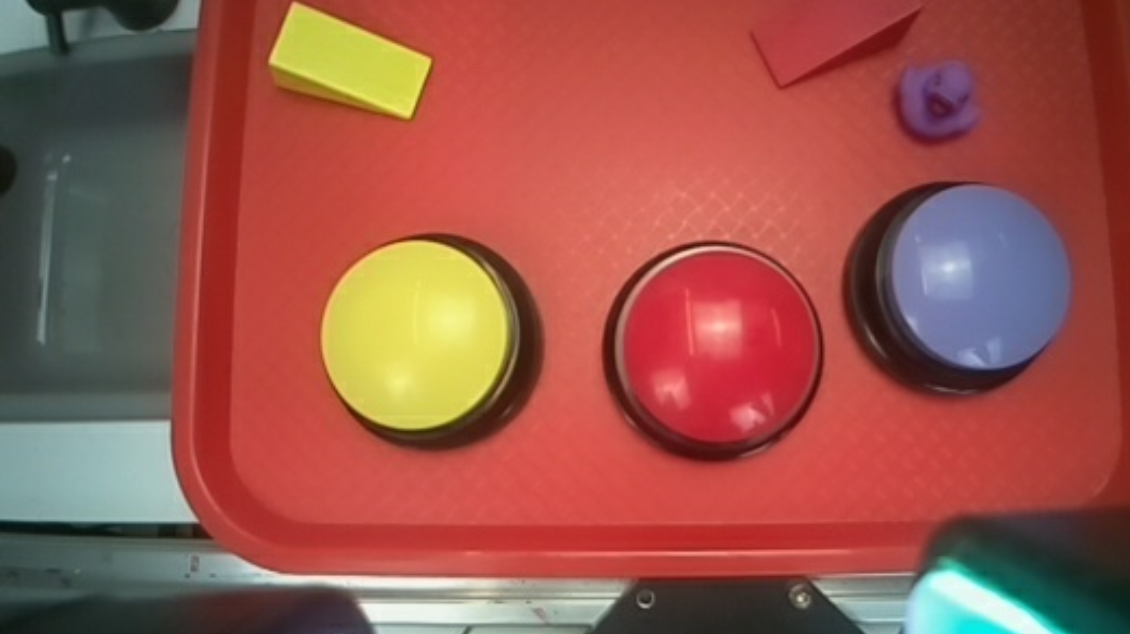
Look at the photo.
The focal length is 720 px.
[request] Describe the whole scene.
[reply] A red plastic tray with a textured surface holds a yellow, a red and a blue-purple dome button, with a yellow wedge, a red wedge and a small purple duck behind them. To the left of the tray is a grey recessed area, and a metal rail runs along the bottom. Blurry dark gripper parts show at the lower corners, one of them with a glowing teal patch.
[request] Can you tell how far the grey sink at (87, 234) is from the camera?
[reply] ~12.4 inches
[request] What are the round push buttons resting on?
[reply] A red tray
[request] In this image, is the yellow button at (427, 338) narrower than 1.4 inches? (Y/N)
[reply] N
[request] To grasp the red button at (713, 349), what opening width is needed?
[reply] ~3.2 inches
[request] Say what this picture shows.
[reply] A red tray seen from above holds three big dome buttons, two wedge-shaped blocks and a small purple rubber duck.
